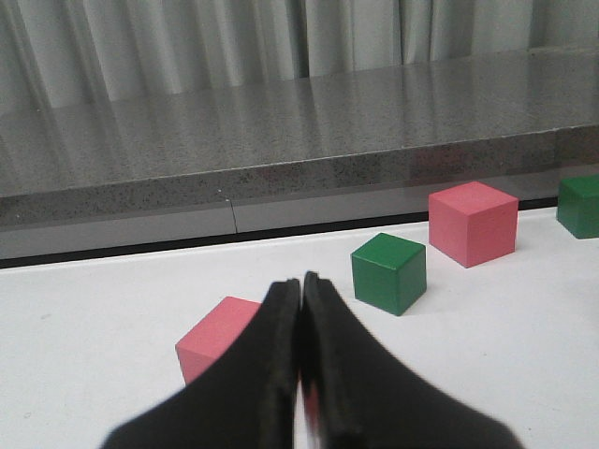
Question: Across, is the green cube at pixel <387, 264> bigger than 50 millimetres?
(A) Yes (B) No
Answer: A

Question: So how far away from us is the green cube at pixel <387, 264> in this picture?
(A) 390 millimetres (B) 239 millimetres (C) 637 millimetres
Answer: A

